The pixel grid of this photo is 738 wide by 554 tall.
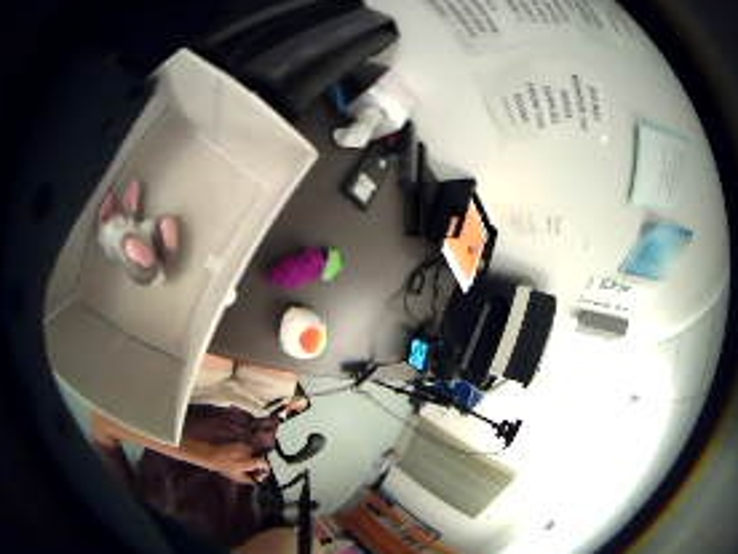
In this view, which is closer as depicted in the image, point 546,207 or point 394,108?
point 394,108

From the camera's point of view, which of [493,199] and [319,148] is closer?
[319,148]

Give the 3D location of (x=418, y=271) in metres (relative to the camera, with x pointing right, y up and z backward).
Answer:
(0.161, 0.016, -0.647)

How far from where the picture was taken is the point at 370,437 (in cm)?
194.7

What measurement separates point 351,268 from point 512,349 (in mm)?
957

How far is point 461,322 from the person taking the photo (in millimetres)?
1186

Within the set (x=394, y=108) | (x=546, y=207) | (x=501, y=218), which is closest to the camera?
(x=394, y=108)

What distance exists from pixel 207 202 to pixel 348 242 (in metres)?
0.309

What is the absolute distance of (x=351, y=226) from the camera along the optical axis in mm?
468

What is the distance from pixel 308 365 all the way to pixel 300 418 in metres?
1.391

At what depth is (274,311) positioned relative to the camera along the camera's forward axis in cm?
38.9

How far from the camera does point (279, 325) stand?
40.2cm

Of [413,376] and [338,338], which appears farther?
[413,376]

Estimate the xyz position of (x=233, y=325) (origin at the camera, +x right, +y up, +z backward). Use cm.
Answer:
(-25.9, -9.9, -34.1)

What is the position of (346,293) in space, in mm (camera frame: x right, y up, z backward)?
(-56, -41, -500)

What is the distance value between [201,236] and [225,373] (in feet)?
1.264

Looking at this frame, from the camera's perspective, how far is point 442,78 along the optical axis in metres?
0.311

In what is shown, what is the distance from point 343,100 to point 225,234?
0.389 metres

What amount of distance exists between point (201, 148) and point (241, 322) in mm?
320

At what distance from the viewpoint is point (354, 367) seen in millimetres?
585

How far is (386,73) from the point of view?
0.293 m

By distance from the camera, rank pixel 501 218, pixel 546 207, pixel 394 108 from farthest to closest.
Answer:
pixel 501 218 > pixel 546 207 > pixel 394 108

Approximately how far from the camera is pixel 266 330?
38.6cm
